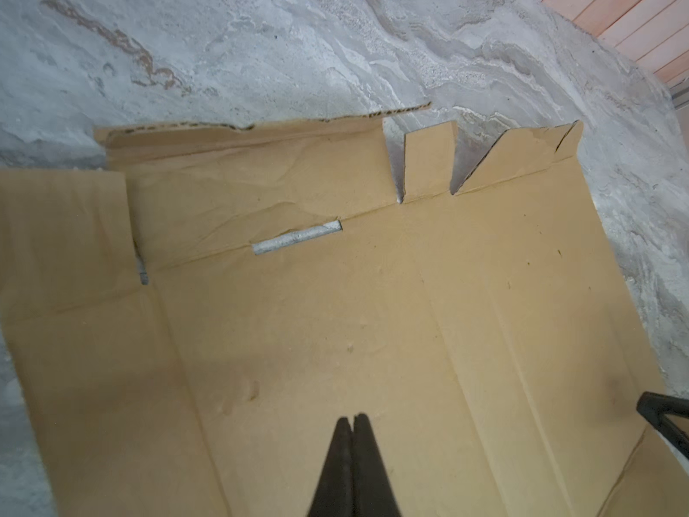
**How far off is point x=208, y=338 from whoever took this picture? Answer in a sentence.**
The estimated depth of point x=208, y=338 from the camera is 14.7 centimeters.

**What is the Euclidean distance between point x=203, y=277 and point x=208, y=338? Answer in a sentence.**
A straight line from point x=203, y=277 to point x=208, y=338 would be 2.9 centimeters long.

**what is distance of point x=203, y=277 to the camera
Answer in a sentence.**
Relative to the camera, point x=203, y=277 sits at a depth of 15.3 centimeters.

